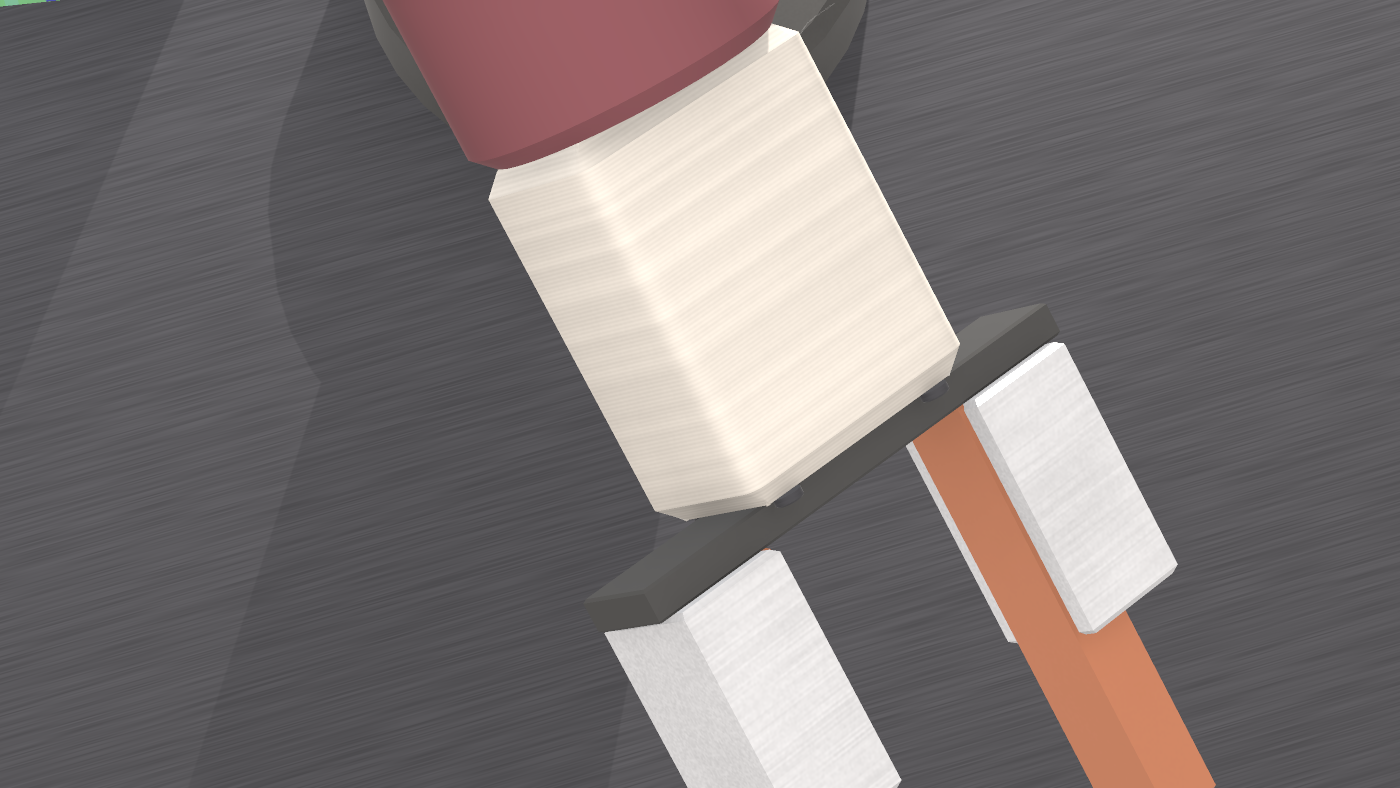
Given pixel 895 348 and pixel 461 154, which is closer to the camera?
pixel 895 348

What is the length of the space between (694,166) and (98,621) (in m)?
0.489

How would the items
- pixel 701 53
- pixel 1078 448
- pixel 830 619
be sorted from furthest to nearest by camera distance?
1. pixel 830 619
2. pixel 1078 448
3. pixel 701 53

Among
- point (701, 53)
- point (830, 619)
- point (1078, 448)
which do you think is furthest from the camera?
point (830, 619)

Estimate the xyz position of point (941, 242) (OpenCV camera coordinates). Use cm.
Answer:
(6.1, -3.8, 126.5)

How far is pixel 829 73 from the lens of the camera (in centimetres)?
127.6

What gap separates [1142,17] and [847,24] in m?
0.079

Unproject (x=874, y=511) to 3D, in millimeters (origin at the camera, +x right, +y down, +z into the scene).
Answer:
(43, 29, 1238)

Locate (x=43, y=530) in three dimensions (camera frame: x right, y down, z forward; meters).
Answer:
(-0.162, 0.034, 1.239)

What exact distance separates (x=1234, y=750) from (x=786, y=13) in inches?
8.41

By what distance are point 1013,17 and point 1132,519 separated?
0.486 m

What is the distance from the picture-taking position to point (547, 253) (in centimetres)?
77.8

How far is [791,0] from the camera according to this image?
4.107ft

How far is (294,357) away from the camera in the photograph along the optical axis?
1.255 meters

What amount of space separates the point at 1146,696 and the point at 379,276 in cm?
47.7

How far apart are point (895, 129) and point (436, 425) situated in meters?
0.140

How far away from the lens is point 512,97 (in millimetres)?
761

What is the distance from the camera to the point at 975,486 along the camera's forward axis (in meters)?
0.810

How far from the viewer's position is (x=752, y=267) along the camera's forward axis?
2.544 ft

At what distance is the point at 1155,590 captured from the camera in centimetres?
122.9

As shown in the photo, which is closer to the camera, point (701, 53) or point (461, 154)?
point (701, 53)

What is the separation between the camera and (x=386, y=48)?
1.276 meters

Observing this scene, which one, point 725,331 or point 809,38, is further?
point 809,38
